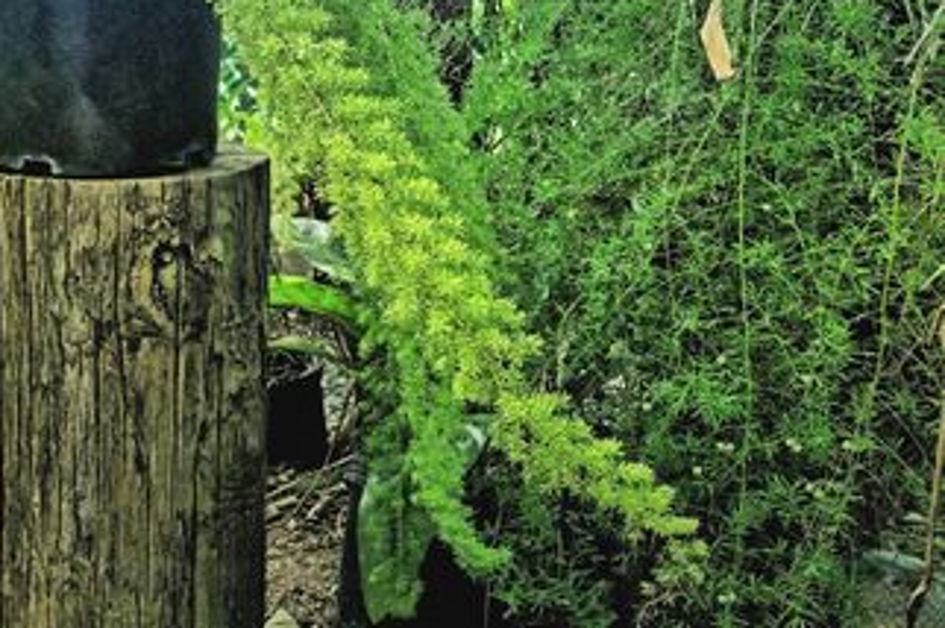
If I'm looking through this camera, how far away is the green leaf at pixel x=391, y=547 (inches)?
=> 106.3
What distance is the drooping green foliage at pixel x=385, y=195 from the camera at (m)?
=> 1.942
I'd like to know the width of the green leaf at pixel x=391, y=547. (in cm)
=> 8.4
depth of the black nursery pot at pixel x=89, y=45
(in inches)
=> 83.6
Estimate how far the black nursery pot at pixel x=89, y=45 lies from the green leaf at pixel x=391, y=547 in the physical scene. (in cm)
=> 84.5
